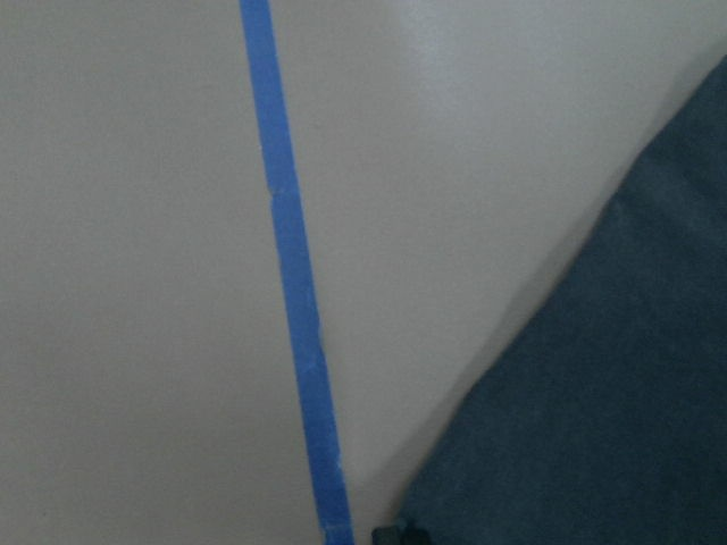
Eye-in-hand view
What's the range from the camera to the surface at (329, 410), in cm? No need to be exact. 17
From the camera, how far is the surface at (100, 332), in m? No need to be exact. 0.16
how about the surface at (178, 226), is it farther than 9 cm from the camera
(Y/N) Y
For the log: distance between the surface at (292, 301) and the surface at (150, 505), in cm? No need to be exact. 7
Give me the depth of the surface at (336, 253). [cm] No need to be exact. 17
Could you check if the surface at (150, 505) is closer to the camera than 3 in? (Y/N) N
